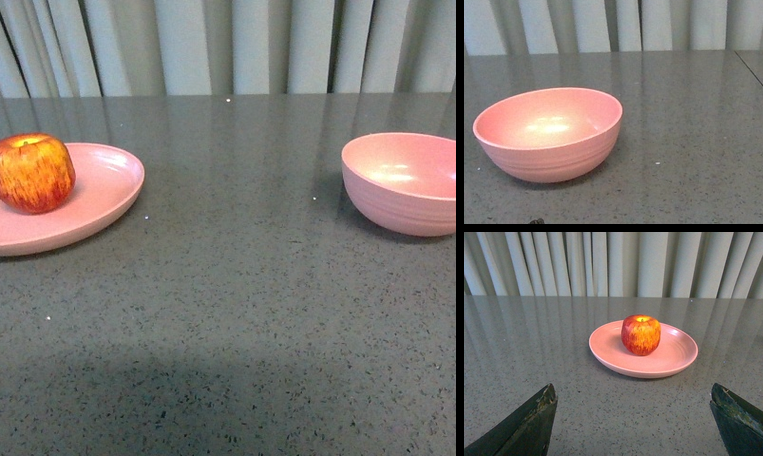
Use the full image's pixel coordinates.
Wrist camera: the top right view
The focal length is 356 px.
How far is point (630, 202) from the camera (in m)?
0.307
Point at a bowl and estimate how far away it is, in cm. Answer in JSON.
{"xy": [548, 134], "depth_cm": 39.1}
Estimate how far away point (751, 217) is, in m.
0.287
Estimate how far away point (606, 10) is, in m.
0.699
